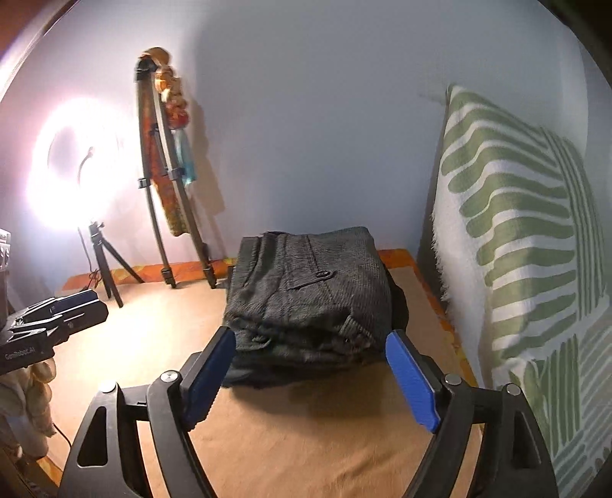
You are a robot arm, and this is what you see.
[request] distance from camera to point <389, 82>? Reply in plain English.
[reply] Close to 35.2 cm.
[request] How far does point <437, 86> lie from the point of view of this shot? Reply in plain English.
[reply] Around 34.6 cm.
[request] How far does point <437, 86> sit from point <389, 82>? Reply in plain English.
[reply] I get 11.8 cm.
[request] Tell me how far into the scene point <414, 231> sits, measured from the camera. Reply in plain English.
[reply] Somewhere near 55.3 cm.
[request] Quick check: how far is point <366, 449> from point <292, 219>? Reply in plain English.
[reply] 45.6 cm or so.
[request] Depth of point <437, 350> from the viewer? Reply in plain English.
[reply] Maybe 31.7 cm.
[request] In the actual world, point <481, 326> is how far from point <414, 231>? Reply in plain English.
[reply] Roughly 30.2 cm in a straight line.
